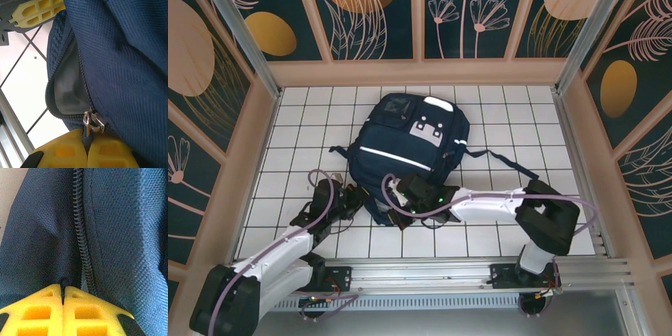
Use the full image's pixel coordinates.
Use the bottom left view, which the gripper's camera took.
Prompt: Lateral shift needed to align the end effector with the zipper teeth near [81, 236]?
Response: right: 0.010 m

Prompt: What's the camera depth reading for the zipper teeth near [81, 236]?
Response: 0.090 m

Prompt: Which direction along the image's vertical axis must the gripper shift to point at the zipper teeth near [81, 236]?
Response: up

